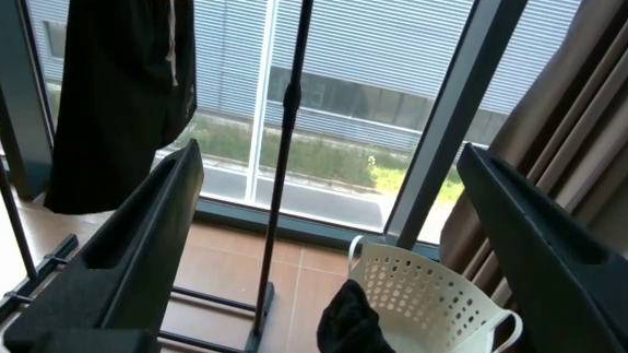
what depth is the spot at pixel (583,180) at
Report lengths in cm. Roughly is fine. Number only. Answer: 89
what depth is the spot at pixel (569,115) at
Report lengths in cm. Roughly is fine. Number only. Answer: 93
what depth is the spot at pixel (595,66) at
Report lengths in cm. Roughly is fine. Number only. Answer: 88
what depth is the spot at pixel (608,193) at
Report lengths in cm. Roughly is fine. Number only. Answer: 87
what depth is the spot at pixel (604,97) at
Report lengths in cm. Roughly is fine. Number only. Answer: 85
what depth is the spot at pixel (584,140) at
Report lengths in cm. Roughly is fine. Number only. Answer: 91
